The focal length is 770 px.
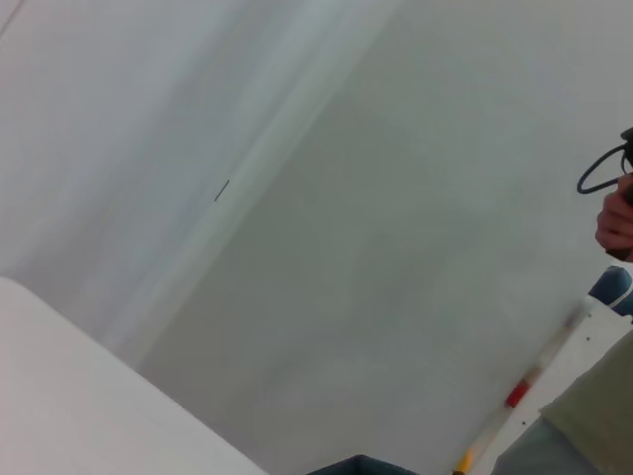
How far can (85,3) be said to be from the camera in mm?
549

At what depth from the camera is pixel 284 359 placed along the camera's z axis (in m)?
1.607

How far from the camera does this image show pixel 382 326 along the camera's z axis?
5.261 ft

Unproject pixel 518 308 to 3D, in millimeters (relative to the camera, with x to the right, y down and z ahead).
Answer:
(422, 149, 1614)

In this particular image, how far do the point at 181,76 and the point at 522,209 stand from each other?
0.981 metres

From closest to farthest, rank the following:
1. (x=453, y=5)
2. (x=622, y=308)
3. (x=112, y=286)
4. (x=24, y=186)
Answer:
(x=24, y=186)
(x=112, y=286)
(x=453, y=5)
(x=622, y=308)

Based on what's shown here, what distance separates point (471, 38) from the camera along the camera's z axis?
1527 millimetres

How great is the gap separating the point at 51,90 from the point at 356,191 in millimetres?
1016

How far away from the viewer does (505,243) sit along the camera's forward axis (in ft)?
5.219

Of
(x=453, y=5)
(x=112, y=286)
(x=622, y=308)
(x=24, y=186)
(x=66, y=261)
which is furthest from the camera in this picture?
(x=622, y=308)

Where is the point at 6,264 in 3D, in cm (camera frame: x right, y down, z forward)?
(-29.0, 2.5, 73.3)

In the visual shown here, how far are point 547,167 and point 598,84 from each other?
0.189 metres

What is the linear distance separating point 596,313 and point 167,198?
1.002m

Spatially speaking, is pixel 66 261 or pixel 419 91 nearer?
pixel 66 261

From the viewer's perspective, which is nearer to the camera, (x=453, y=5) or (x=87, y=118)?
(x=87, y=118)

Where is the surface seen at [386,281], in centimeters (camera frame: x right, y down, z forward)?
(14.5, 9.2, 159.1)

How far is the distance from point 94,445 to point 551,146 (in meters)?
1.205

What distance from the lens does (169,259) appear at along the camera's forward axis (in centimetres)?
123.0

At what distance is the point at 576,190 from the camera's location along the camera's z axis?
1.581m

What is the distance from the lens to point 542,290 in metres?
1.612

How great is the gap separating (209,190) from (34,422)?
62.8cm

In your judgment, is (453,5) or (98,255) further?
(453,5)

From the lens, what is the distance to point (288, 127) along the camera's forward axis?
134.2 centimetres
